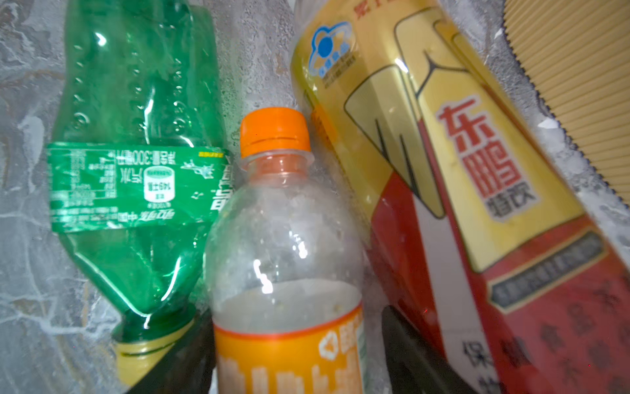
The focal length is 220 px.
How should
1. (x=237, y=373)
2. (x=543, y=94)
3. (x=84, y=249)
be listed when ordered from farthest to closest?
(x=543, y=94)
(x=84, y=249)
(x=237, y=373)

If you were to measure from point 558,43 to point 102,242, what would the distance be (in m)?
0.234

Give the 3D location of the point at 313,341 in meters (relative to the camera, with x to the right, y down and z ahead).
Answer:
(0.004, 0.039, 0.062)

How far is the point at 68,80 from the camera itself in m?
0.084

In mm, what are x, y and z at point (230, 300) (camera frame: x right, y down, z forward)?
(-21, 31, 68)

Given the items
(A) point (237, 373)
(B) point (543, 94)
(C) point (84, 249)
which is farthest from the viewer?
(B) point (543, 94)

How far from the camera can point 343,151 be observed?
0.080 m

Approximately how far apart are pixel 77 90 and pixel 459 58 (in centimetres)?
13.4

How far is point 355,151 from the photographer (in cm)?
7.6

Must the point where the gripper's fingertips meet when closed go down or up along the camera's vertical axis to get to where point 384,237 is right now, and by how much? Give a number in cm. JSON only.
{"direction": "up", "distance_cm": 3.6}

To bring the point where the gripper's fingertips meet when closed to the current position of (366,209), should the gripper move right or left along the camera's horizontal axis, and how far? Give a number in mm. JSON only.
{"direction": "right", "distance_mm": 25}

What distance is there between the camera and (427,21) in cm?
6.9

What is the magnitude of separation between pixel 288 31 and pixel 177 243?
133 millimetres

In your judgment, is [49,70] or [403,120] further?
[49,70]

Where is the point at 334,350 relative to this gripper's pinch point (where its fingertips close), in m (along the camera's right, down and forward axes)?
(0.011, -0.008, -0.031)

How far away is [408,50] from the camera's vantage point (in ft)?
0.223

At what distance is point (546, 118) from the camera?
13.4 cm

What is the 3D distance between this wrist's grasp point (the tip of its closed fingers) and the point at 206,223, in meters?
0.055

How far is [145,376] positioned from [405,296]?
0.265 ft

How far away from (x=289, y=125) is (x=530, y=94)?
159 mm

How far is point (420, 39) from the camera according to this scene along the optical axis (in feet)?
0.223

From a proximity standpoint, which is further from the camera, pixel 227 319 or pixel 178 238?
pixel 178 238

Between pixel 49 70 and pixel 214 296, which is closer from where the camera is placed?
pixel 214 296

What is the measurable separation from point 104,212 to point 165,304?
0.138 feet

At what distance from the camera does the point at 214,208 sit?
0.321ft

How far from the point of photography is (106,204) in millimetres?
84

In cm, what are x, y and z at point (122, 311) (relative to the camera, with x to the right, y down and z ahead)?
(-7.2, 4.5, 9.0)
